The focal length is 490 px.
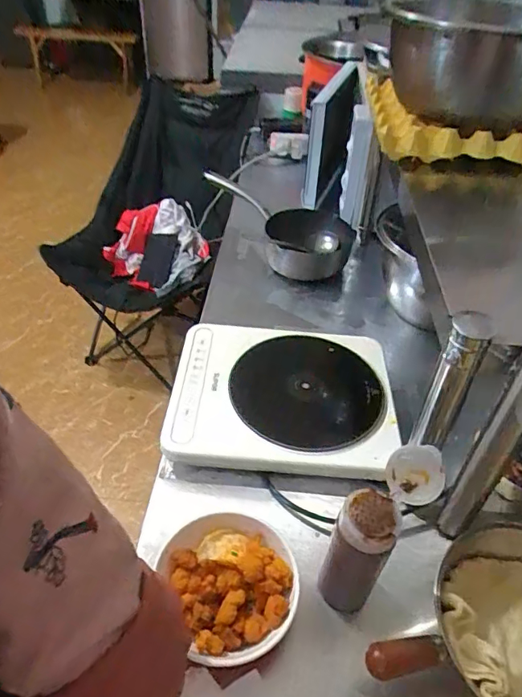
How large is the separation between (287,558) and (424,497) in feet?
0.530

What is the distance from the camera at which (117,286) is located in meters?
1.596

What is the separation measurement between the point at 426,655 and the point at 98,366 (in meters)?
1.531

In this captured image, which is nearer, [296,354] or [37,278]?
[296,354]

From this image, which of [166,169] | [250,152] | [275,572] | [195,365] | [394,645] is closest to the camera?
[394,645]

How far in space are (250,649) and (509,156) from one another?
73.7 cm

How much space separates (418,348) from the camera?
2.601 ft

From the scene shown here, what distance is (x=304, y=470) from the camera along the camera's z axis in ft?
1.986

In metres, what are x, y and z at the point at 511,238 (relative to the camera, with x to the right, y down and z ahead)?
(0.394, -0.172, 0.766)

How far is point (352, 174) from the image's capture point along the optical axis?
1.037m

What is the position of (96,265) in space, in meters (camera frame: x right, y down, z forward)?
(-0.551, -0.279, 1.641)

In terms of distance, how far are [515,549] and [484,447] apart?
128 millimetres

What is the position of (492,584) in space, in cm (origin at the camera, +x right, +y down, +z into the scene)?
(24.4, 24.9, 51.5)

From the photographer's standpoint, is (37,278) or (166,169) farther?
(37,278)

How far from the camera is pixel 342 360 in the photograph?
28.90 inches

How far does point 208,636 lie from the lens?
44.9cm

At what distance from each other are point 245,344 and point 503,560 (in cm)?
43.0

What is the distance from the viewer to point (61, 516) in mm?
297

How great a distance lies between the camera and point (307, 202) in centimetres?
125.4

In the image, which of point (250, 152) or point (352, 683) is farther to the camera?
point (250, 152)

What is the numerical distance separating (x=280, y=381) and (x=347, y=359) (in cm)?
11.0

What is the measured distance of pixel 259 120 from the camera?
4.955 ft

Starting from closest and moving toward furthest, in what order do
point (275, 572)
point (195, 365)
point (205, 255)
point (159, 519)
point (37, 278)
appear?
point (275, 572) → point (159, 519) → point (195, 365) → point (205, 255) → point (37, 278)
